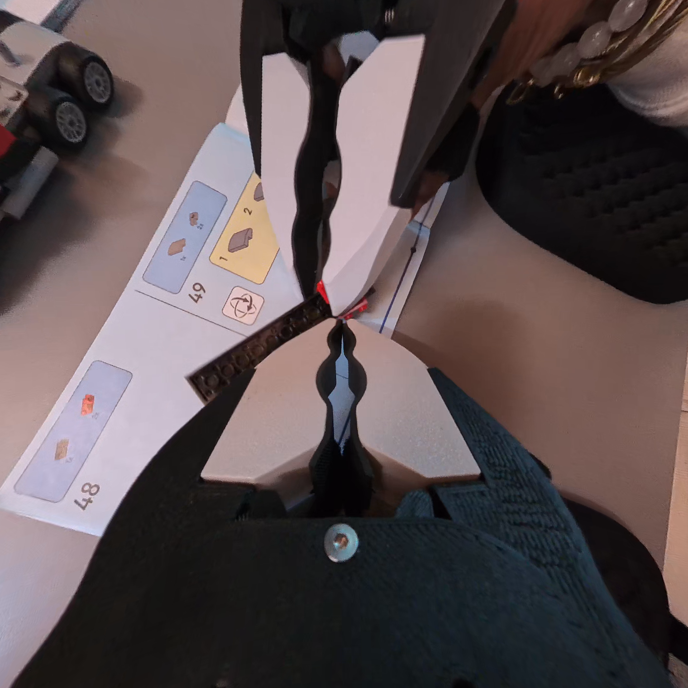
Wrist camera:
What's the camera's distance to the partly built wheeled lego vehicle at 56,100?
Options: 7.4 centimetres | 11.9 centimetres
11.9 centimetres
Can you tell how far the instruction sheet at 148,334 is from the camera?
Options: 13.2 centimetres | 3.1 centimetres | 1.5 centimetres | 6.4 centimetres
13.2 centimetres
Can you tell how far the point at 414,181 is from the camera?
Options: 9.0 centimetres | 4.2 centimetres | 1.9 centimetres | 19.7 centimetres
9.0 centimetres
Which has the larger depth value, the point at 282,316 or the point at 563,444?
Options: the point at 563,444 | the point at 282,316
the point at 563,444
